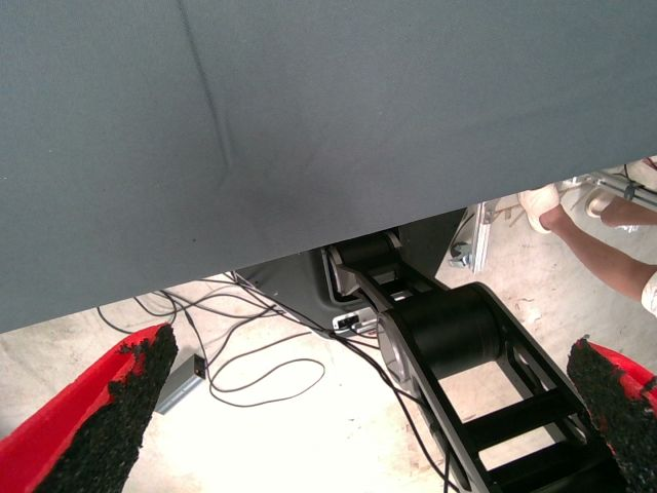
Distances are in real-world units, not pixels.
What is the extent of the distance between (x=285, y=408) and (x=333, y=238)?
60.13 inches

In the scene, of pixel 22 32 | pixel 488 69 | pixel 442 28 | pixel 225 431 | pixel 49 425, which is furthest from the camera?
pixel 225 431

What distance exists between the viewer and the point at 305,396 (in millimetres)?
1646

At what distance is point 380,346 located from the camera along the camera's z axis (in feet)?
2.024

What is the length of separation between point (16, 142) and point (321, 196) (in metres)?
0.166

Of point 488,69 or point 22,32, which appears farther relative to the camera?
point 488,69

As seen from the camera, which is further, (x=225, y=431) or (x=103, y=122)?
(x=225, y=431)

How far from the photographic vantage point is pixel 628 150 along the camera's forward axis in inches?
12.78

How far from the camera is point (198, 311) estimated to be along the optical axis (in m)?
1.324

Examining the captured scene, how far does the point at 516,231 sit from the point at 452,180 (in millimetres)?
1333

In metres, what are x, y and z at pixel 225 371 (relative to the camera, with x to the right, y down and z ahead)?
(-0.403, 0.437, 1.467)

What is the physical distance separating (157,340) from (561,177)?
0.329 meters

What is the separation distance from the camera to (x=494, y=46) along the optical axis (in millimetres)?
250

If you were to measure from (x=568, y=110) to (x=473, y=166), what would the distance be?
0.267ft

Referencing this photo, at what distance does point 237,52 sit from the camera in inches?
8.24

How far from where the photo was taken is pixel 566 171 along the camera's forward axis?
31.6 cm

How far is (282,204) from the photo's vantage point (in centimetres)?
25.9

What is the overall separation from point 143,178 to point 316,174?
102 mm

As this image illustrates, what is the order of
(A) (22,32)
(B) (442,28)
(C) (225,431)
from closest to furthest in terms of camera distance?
(A) (22,32), (B) (442,28), (C) (225,431)

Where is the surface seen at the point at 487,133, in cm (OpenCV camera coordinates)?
(10.6, -8.3, 27.9)

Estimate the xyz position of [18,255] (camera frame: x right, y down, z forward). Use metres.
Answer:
(-0.180, 0.002, 0.226)

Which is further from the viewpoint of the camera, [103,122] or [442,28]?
[442,28]

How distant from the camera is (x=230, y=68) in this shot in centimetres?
21.2
